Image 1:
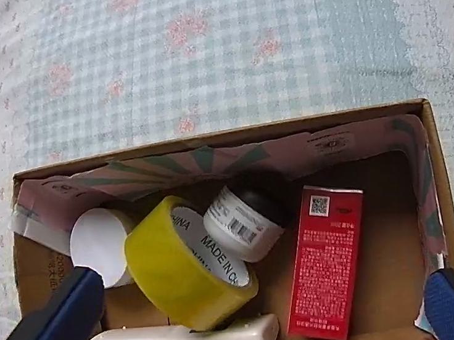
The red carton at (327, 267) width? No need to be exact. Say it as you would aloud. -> four centimetres
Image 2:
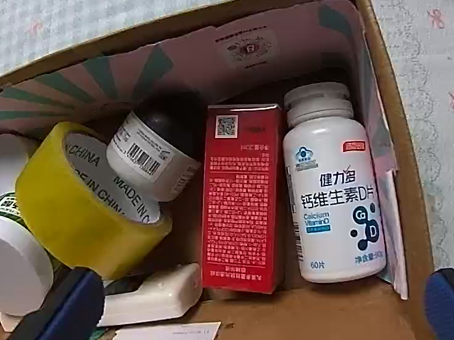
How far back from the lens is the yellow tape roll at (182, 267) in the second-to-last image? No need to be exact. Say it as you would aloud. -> twenty-two centimetres
